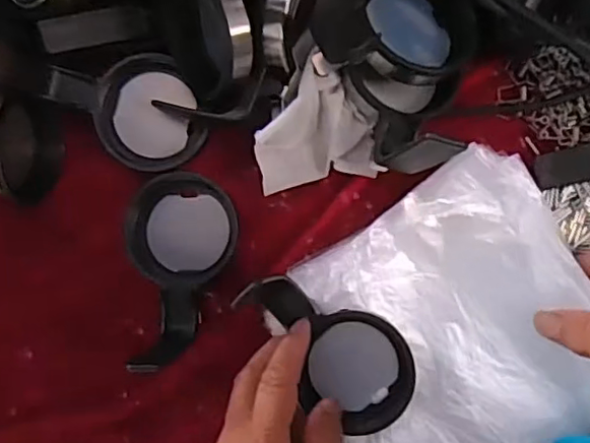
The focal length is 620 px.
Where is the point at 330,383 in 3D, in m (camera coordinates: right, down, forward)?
(0.022, 0.101, 0.386)

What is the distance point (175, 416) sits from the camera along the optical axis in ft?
1.343

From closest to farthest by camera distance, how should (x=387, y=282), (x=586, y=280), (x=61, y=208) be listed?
(x=586, y=280), (x=387, y=282), (x=61, y=208)

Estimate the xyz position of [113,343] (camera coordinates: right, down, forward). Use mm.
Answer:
(-128, 86, 436)

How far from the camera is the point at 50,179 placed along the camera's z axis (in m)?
0.418

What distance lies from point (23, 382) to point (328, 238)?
0.231 metres

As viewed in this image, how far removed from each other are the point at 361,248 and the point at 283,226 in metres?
0.053

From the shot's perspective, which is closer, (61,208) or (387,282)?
(387,282)

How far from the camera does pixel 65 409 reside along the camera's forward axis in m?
0.427

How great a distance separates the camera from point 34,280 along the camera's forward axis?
421 mm

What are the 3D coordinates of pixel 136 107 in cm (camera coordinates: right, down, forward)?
(-10.3, -7.4, 40.4)

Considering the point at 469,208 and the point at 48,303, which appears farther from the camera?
the point at 48,303

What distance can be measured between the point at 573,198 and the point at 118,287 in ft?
1.010

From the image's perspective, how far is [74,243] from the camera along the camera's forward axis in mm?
431

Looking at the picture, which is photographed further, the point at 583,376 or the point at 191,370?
the point at 191,370

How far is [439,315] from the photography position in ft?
1.245

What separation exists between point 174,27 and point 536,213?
243mm

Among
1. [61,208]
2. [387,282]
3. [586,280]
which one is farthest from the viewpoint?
[61,208]

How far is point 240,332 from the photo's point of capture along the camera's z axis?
0.409 m

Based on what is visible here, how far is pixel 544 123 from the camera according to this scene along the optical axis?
1.221ft

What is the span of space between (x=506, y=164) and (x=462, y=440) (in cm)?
16.7

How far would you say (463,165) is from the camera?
36.9cm

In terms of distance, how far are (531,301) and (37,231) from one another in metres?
0.320
